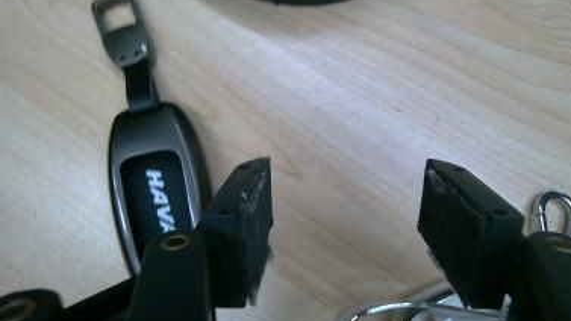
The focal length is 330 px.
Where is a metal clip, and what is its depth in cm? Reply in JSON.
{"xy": [126, 40], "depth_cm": 15.2}
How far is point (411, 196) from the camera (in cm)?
15.7
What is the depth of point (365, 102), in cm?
16.4
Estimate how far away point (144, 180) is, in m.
0.136
